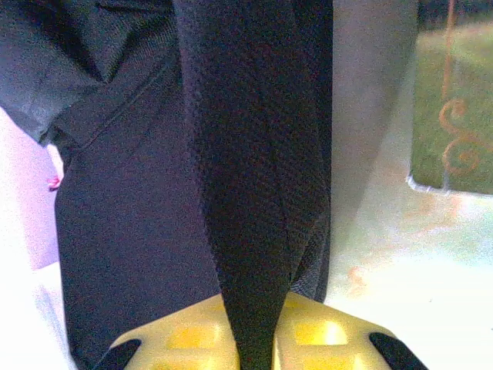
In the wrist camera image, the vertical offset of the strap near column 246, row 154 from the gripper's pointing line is 50 mm up.
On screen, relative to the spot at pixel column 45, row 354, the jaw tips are higher.
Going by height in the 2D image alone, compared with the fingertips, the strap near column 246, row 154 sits higher.
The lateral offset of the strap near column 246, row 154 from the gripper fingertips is 2 mm left.
